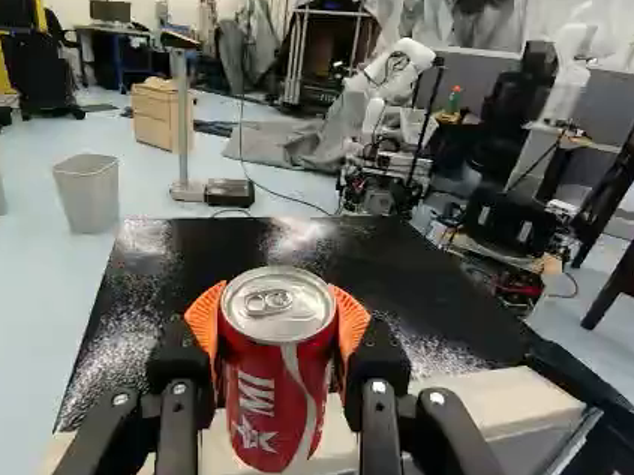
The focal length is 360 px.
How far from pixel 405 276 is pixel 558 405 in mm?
207

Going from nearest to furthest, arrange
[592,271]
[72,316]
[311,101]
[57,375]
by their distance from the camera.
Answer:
[57,375]
[72,316]
[592,271]
[311,101]

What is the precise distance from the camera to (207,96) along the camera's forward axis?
653.8 cm

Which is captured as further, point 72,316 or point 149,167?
point 149,167

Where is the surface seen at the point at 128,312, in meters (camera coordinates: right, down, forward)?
(-0.200, 0.079, 0.360)

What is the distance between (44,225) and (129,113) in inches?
132.65

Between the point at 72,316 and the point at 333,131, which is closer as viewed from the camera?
the point at 72,316

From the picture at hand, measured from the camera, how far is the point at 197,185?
2679mm

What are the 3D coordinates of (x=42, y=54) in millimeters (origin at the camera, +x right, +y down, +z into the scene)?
(-2960, -1981, 3583)

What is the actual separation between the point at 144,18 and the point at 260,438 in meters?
7.962

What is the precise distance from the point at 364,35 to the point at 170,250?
490.0 cm

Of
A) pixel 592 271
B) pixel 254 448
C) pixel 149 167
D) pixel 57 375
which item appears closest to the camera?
pixel 254 448

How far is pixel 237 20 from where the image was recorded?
22.629ft

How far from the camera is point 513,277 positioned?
5.490ft

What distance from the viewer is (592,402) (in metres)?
0.336

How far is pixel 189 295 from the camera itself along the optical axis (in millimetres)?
392

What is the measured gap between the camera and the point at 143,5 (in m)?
6.118

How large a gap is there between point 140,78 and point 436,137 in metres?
5.622

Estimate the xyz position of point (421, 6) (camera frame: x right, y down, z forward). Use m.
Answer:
(0.892, -1.991, 3.192)

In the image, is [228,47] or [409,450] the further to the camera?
[228,47]

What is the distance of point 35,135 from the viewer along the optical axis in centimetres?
337.8

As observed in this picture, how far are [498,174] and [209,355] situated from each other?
268.4 centimetres

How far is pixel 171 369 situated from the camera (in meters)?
0.129
